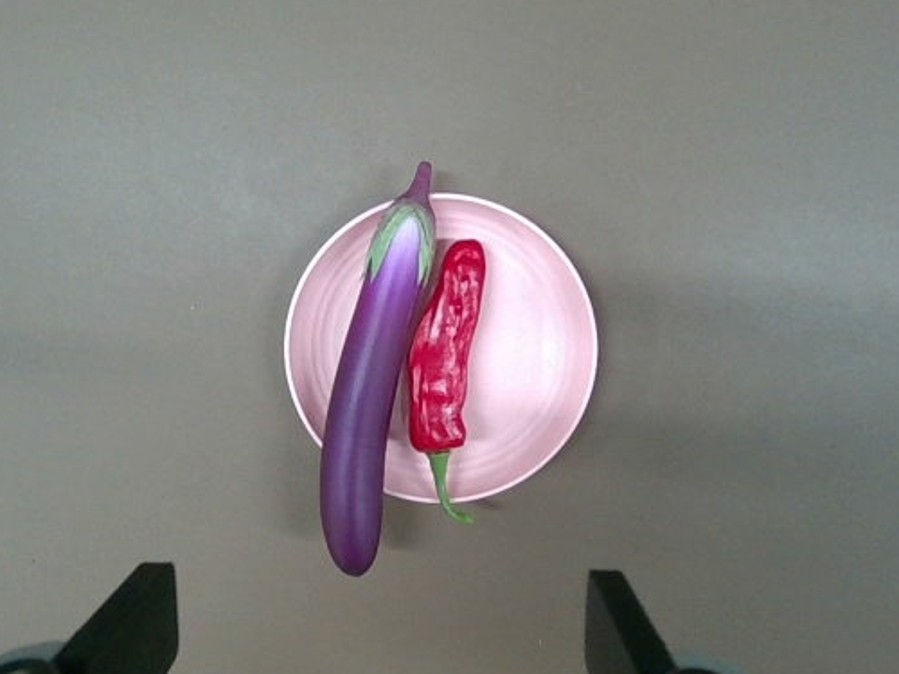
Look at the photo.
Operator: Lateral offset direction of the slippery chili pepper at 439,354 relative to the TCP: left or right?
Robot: I'm going with right.
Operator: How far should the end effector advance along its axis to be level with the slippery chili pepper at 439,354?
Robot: Roughly 0.263 m.
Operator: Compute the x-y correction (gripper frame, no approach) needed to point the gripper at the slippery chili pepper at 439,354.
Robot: Shift 0.018 m right and 0.034 m up.
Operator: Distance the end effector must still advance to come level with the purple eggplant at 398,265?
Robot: 0.248 m ahead.
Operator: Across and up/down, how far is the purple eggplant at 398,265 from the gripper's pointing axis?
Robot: It's 0.006 m left and 0.087 m up in the gripper's frame.
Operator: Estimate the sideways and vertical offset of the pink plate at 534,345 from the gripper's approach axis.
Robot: To center the pink plate at 534,345 on the tool axis, the gripper moves 0.081 m right and 0.036 m up.
